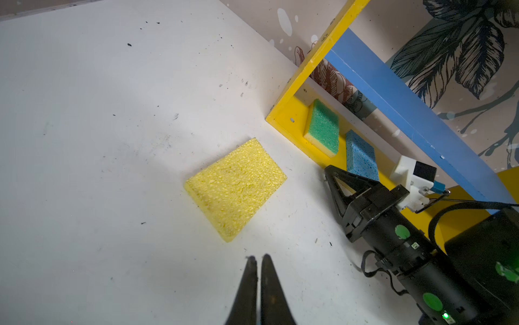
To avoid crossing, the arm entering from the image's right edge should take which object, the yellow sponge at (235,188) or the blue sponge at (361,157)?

the blue sponge

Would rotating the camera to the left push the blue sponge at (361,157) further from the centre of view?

yes

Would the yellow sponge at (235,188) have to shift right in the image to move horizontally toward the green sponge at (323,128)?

yes

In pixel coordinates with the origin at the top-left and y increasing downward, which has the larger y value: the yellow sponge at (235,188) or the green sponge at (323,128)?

the yellow sponge

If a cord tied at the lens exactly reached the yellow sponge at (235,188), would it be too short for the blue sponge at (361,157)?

yes

